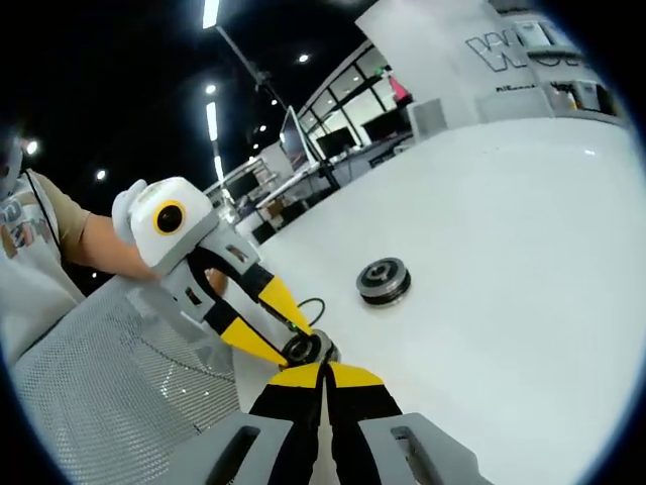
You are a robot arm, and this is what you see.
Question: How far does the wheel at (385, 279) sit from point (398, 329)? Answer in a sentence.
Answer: distance from point (398, 329) to the wheel at (385, 279) is roughly 4.1 centimeters

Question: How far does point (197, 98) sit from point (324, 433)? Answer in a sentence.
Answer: distance from point (324, 433) to point (197, 98) is roughly 300.4 centimeters

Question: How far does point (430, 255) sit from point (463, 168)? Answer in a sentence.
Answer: distance from point (463, 168) to point (430, 255) is roughly 26.7 centimeters

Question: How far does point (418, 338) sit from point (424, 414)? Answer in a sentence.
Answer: distance from point (424, 414) to point (418, 338) is roughly 5.1 centimeters

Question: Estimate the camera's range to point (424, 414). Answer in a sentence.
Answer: The camera is separated from point (424, 414) by 7.6 centimeters.

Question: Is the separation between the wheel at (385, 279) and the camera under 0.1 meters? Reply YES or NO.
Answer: NO

